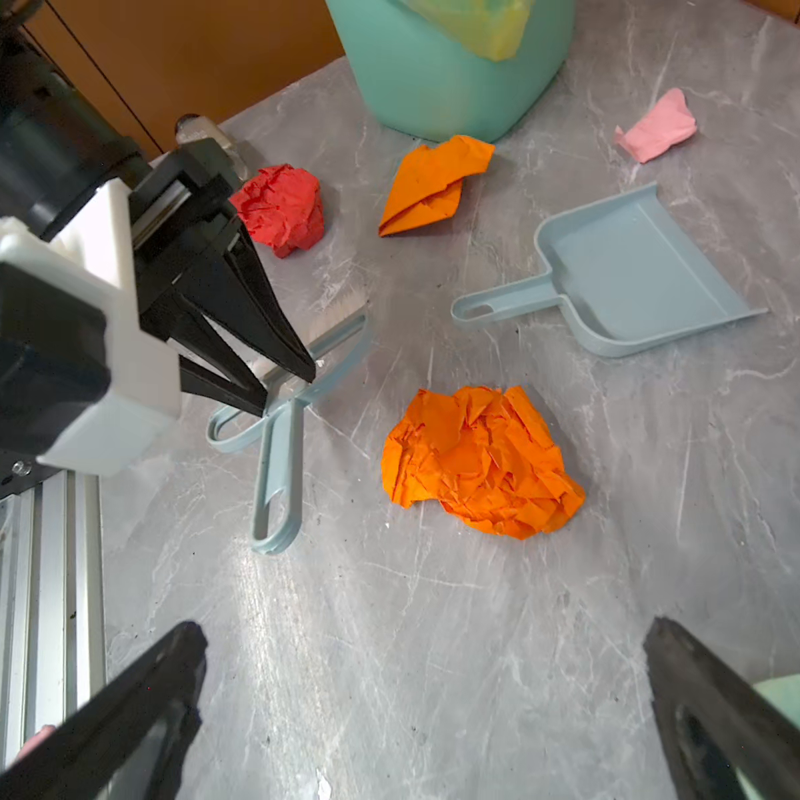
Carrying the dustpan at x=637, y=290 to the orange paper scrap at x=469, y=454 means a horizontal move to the left in the frame.
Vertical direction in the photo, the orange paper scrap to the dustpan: up.
